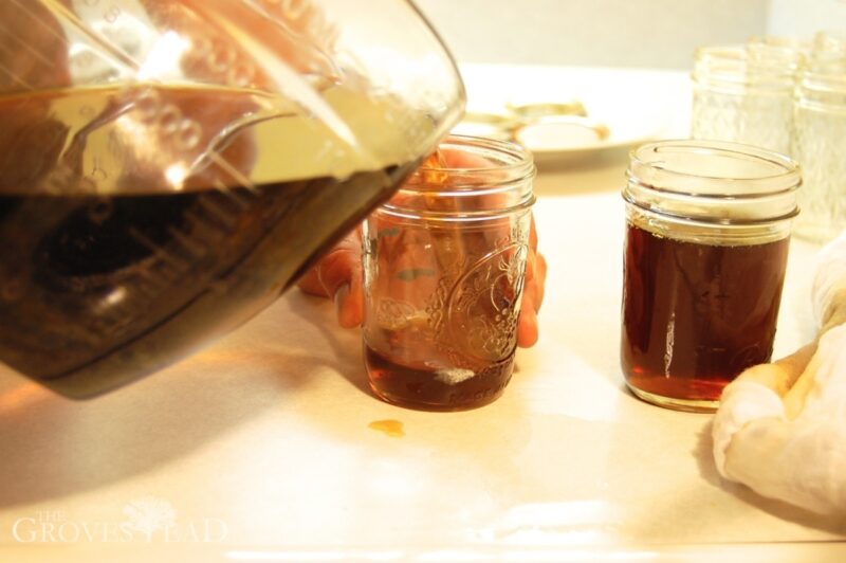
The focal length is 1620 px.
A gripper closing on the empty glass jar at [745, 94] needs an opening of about 5.9 cm.
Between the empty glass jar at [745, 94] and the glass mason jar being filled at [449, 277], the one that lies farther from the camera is the empty glass jar.
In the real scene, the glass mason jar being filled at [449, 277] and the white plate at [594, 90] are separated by 61.6 cm, point to point.
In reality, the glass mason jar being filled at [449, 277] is 6.0 cm wide.
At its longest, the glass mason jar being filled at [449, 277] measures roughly 10.4 cm.
